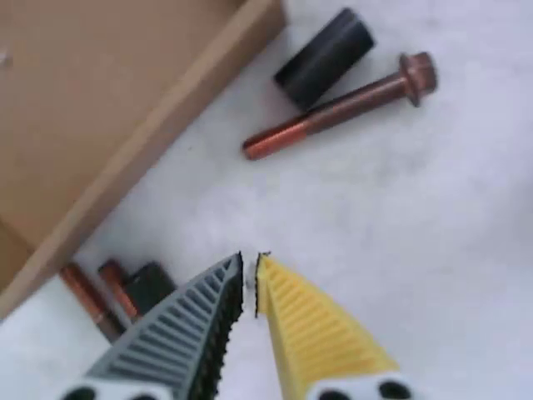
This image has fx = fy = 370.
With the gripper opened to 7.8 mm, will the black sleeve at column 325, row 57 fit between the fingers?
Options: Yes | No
No
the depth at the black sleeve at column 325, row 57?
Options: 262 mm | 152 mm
152 mm
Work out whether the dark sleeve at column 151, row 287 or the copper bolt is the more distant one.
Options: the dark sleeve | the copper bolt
the dark sleeve
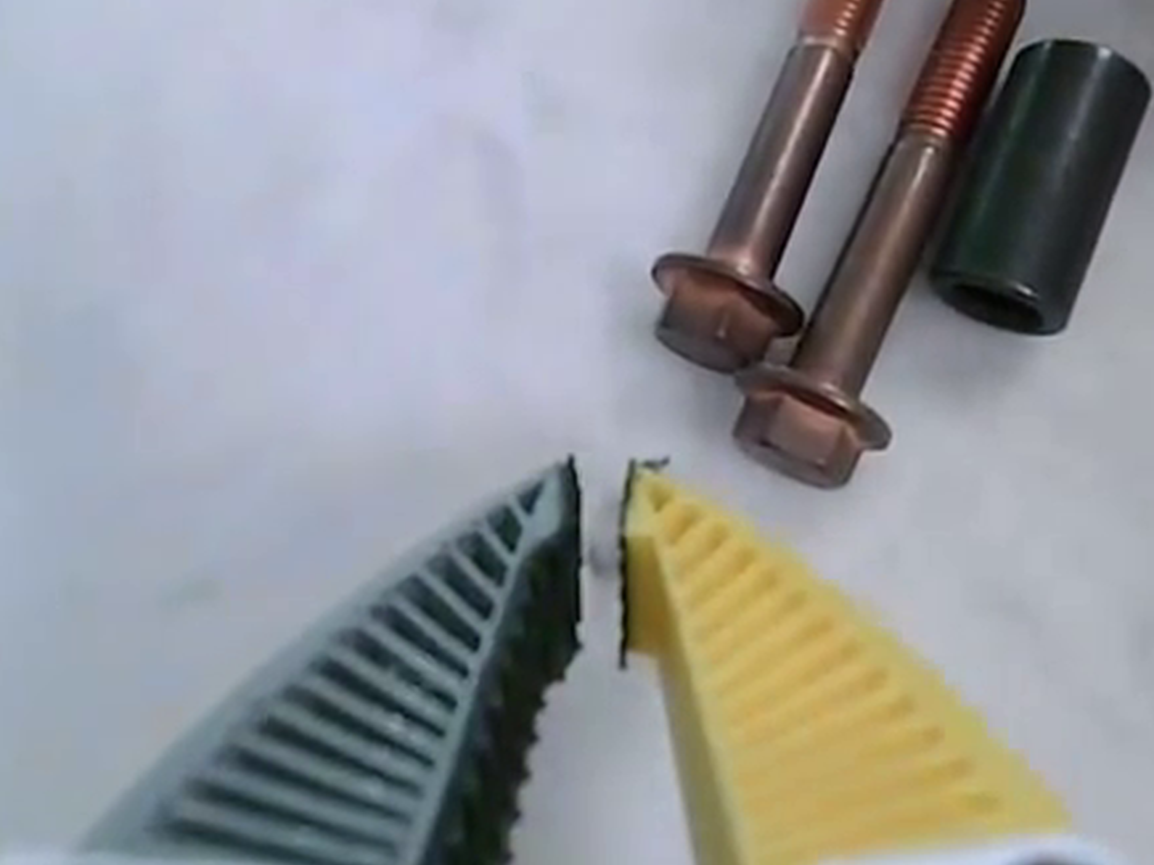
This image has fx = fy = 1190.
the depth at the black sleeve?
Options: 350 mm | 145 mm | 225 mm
145 mm
